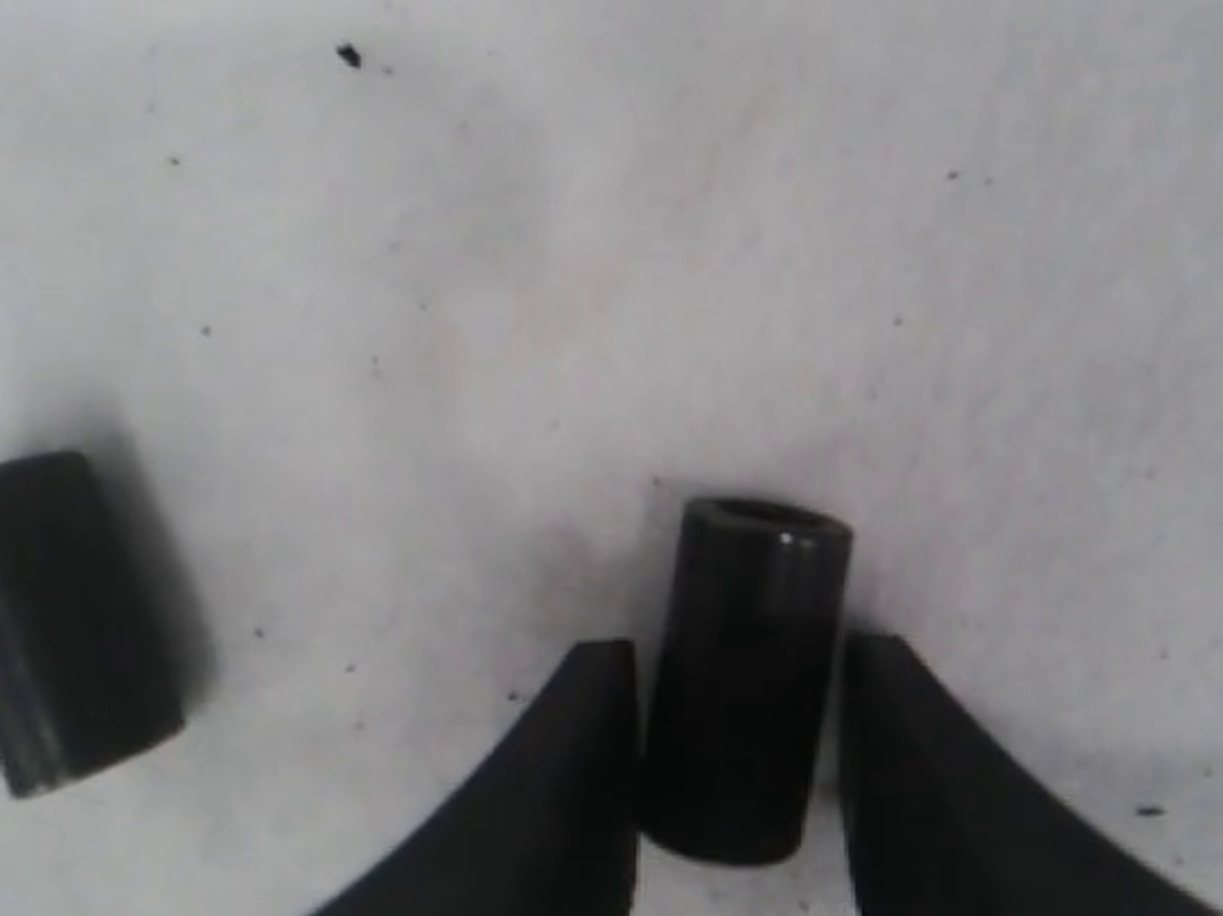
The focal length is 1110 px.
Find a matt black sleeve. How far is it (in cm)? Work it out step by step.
Position in the image: (750, 673)
Endpoints: (658, 667), (827, 697)
Size in pixels = √((827 - 658)² + (697 - 667)²) = 172 px
True size ≈ 1.7 cm
Depth = focal length × true size / size in pixels = 1110 × 1.7 / 172 = 11.0 cm
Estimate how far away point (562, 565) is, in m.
0.127
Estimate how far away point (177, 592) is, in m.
0.129
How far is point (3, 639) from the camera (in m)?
0.114
